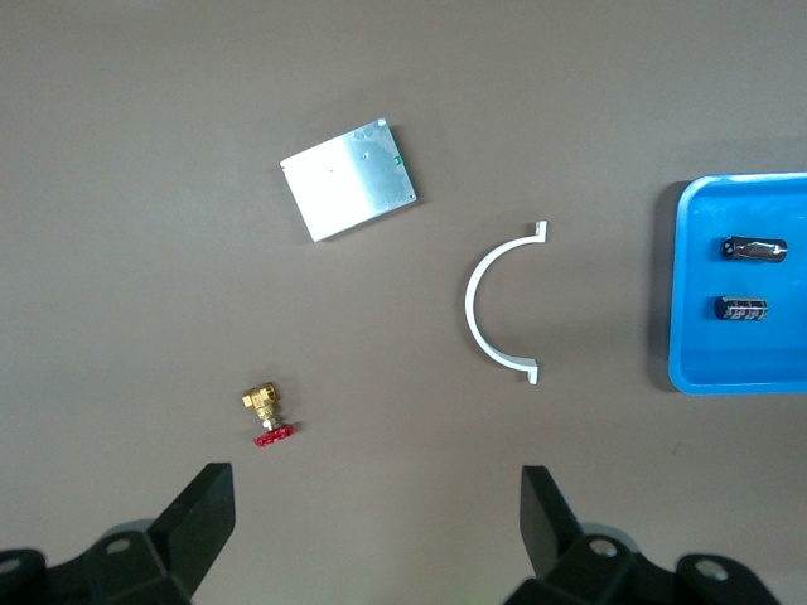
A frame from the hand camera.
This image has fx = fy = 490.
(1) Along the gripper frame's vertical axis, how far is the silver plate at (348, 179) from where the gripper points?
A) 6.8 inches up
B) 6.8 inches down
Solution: A
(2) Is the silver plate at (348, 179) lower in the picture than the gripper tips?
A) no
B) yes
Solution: A
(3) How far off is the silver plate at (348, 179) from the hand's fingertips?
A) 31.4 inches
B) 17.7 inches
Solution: B
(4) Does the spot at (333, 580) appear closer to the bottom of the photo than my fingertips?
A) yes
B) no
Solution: A
